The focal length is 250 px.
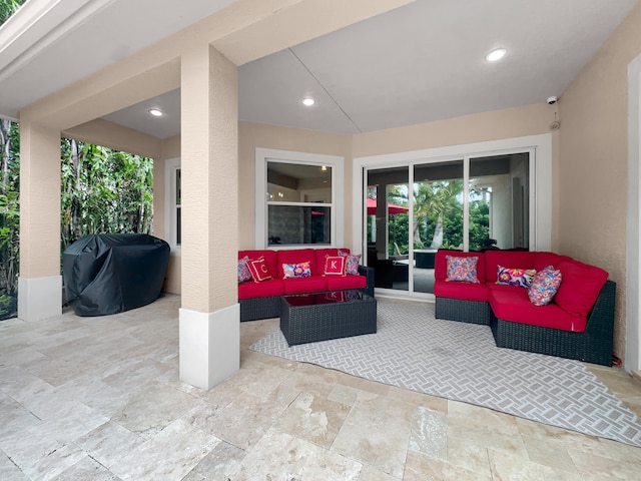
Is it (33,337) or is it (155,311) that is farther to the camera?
(155,311)

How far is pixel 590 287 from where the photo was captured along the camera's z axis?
2.17 metres

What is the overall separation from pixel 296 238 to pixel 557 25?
3888mm

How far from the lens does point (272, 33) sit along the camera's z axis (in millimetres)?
1763

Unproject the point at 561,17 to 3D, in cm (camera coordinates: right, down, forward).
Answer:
(196, -182, 206)

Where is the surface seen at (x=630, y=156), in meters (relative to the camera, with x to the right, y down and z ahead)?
(2.54, -0.69, 2.07)

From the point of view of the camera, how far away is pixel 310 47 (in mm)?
2365

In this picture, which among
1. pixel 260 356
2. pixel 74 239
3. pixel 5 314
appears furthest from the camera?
pixel 74 239

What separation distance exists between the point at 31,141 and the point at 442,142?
5.60 meters

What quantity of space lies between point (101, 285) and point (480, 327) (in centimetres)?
490

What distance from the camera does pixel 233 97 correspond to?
2.03 metres

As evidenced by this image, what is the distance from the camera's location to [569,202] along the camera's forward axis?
310 centimetres

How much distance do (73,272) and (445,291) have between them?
4.93m

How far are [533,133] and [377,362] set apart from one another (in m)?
3.76

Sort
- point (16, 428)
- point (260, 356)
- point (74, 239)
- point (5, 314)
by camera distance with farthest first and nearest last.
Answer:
1. point (74, 239)
2. point (5, 314)
3. point (260, 356)
4. point (16, 428)

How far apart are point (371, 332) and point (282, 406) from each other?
144 cm

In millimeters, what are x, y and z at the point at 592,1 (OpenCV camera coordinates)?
(2058, -1808, 1912)

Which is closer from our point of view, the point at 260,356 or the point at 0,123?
the point at 260,356

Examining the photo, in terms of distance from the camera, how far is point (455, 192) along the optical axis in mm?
4117

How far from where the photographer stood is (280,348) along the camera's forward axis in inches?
98.7

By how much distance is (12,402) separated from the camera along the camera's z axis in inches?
67.5

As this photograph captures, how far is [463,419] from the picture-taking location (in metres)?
1.56
